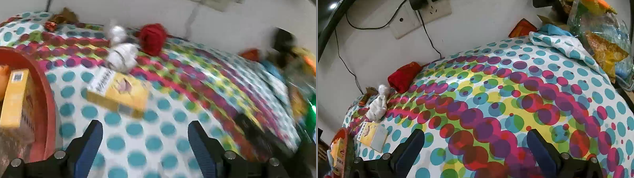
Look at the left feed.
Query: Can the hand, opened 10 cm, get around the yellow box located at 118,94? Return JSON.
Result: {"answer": true}
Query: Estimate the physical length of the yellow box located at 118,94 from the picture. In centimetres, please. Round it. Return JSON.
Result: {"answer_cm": 9}
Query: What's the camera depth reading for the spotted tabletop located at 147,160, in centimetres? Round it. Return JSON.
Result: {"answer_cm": 19}
